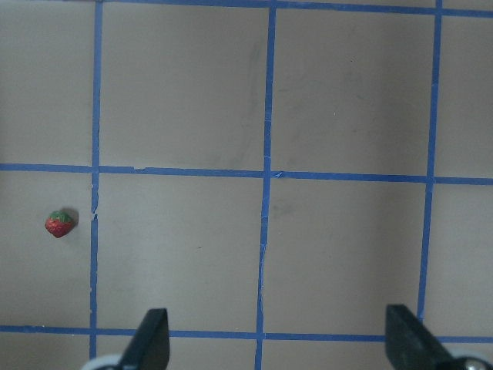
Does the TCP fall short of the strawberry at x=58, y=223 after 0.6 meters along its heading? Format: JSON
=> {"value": false}
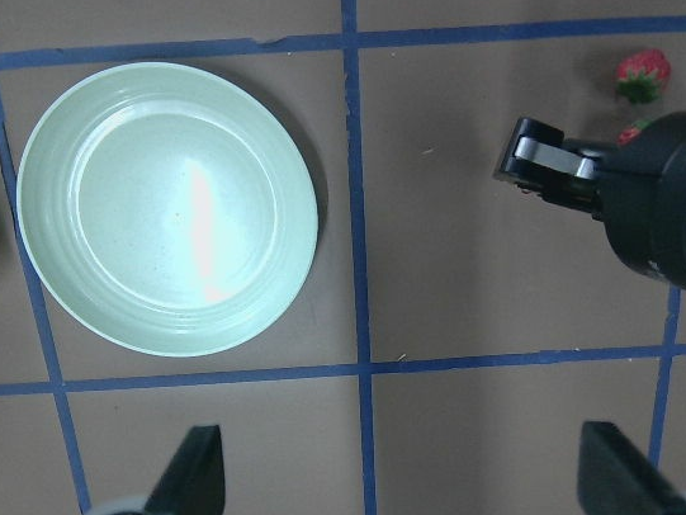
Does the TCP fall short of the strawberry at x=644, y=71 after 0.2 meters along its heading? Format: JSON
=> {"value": true}
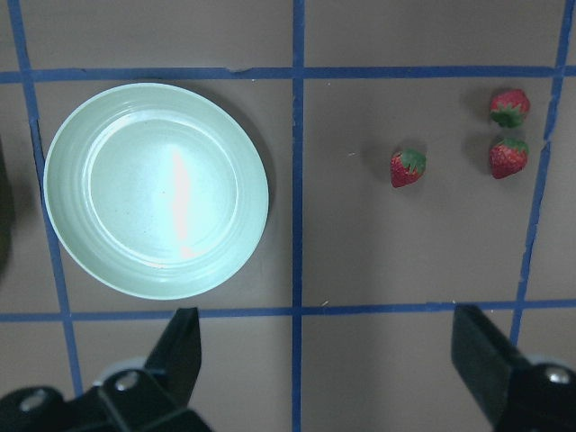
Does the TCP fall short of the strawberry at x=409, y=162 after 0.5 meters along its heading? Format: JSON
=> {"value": false}
